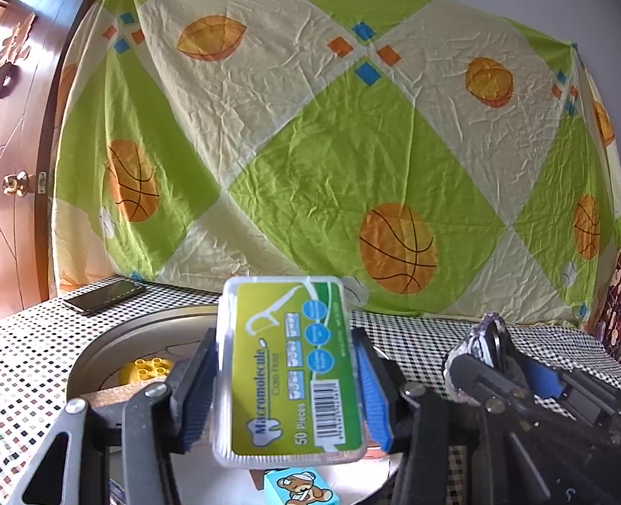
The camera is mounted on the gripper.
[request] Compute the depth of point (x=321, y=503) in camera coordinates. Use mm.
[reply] 112 mm.
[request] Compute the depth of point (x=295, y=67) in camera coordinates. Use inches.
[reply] 17 in.
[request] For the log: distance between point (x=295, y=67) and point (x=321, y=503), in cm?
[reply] 56 cm.
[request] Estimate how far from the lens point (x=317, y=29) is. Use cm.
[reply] 41 cm.
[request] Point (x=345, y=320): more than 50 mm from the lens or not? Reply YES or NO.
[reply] YES.
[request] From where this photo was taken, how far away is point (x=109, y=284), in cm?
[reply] 45 cm.
